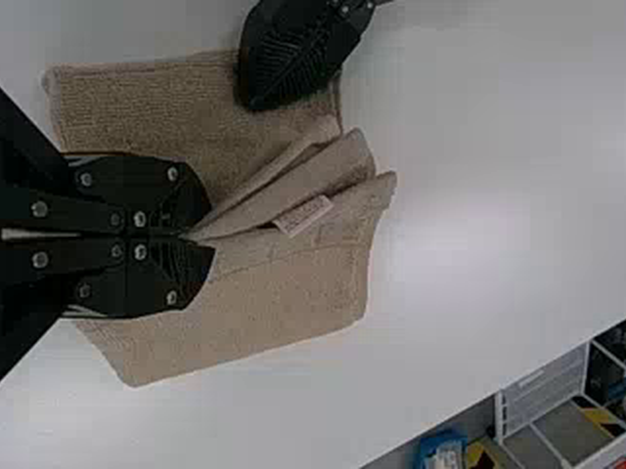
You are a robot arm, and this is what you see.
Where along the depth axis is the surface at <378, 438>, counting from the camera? 46.9 cm
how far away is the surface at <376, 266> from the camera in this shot 37.3 cm
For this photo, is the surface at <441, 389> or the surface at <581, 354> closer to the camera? The surface at <441, 389>
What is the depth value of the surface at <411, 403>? 46.4 cm
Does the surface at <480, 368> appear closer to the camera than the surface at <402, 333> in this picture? No
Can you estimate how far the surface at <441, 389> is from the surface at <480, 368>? 5.5 cm
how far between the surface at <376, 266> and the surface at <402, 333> 8.8 cm
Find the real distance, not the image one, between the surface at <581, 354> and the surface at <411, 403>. 191.7 cm
